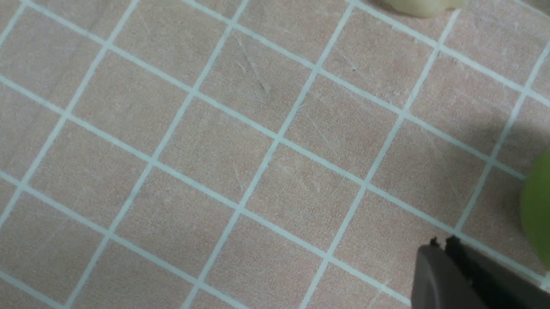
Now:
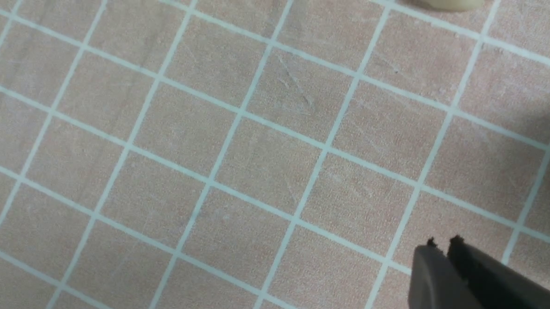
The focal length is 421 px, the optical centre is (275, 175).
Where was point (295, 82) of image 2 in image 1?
[252, 68]
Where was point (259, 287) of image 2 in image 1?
[196, 276]
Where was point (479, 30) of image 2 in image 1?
[436, 39]
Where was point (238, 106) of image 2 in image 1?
[191, 85]
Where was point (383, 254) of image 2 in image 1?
[324, 249]
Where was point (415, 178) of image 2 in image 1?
[362, 177]
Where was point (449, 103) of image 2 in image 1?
[401, 106]
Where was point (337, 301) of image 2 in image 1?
[274, 294]
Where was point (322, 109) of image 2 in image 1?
[277, 98]
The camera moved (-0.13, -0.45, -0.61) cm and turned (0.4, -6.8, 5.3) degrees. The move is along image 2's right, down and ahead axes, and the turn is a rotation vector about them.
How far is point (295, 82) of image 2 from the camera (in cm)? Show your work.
Same point in image 1: (252, 68)
Lens distortion: small
Without the rotation = (252, 68) rotated by (-0.4, 6.8, -5.3) degrees = (292, 71)
Shift in y = 71 - 82 = -11 px
Pixels from centre = 71 - 175 = -104 px
Depth = (focal length * move down - pixels from centre * move ahead) / shift = (421 * (-0.45) - (-104) * (-0.61)) / (-11) = (-189.45 - 63.44) / (-11) = -252.89 / (-11) = 23.0 cm
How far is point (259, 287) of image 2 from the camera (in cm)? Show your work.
Same point in image 1: (196, 276)
Lens distortion: small
Without the rotation = (196, 276) rotated by (-0.4, 6.8, -5.3) degrees = (256, 282)
Shift in y = 282 - 287 = -5 px, too small to triangulate
Depth ≈ 21.3 cm
